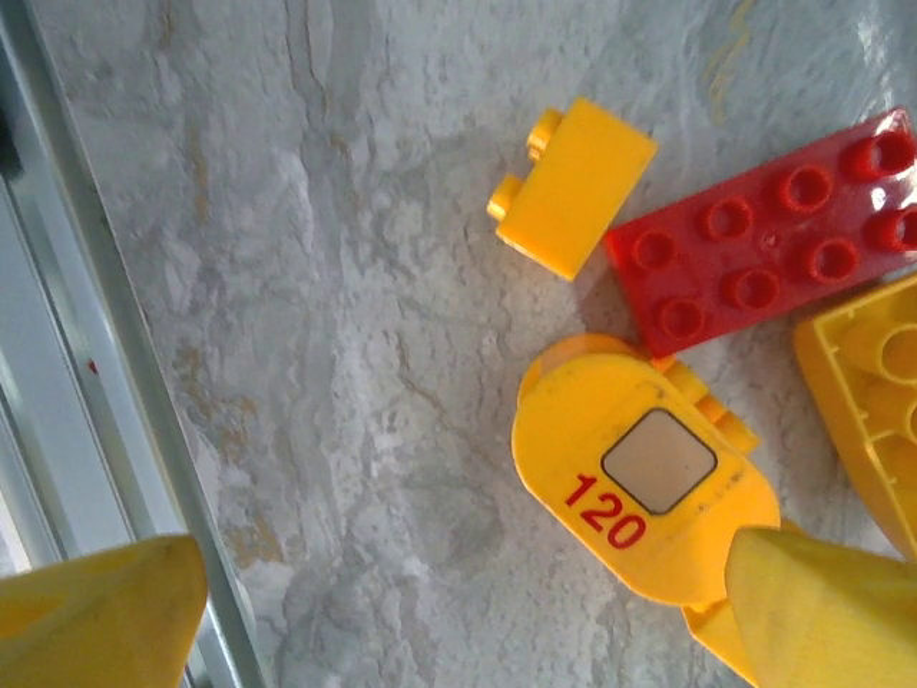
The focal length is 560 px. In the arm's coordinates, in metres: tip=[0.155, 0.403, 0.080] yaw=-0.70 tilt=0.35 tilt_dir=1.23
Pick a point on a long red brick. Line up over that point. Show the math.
Long red brick: at (760, 244)
Where the gripper would land: (494, 446)
Offset right in the picture ≈ 0.059 m
Offset up in the picture ≈ 0.051 m
Picture right, in the arm's axes = (cos(yaw), sin(yaw)) = (cos(-0.70), sin(-0.70)) = (0.765, -0.644)
Picture up, in the arm's axes = (-sin(yaw), cos(yaw)) = (0.644, 0.765)
Move = offset right · picture right + offset up · picture up = 0.059 · (0.765, -0.644) + 0.051 · (0.644, 0.765) = (0.078, 0.001) m
Goal = tip + move = (0.155, 0.403) + (0.078, 0.001) = (0.233, 0.404) m
Distance to move = √(0.078² + 0.001²) = 0.078 m
Lined up before moving (within 0.02 m)? 0.078 ≥ 0.02, so no
